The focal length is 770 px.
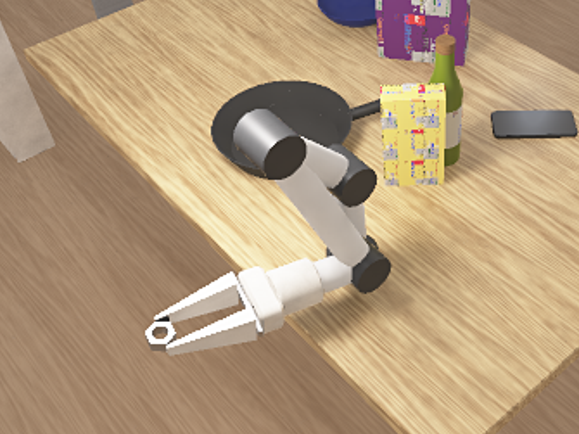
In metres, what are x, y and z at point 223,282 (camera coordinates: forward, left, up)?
(1.018, 0.083, -0.084)

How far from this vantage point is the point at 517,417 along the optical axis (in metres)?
1.774

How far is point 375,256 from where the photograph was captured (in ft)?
3.400

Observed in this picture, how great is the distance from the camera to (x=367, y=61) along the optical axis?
150.2 centimetres

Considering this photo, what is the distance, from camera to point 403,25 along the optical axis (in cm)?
143.5

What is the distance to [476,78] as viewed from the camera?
1.427 m

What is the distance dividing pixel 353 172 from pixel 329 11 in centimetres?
74.1

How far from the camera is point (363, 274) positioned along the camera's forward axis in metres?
1.030

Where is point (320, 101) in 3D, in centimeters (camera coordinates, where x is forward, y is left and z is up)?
(139.4, -5.6, 21.0)

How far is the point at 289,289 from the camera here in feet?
3.301

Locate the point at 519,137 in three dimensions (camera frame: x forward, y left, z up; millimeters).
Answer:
(1292, -397, 139)

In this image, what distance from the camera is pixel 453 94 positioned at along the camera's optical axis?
1.168 metres

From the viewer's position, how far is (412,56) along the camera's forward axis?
1479 millimetres

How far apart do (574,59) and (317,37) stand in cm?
151.6
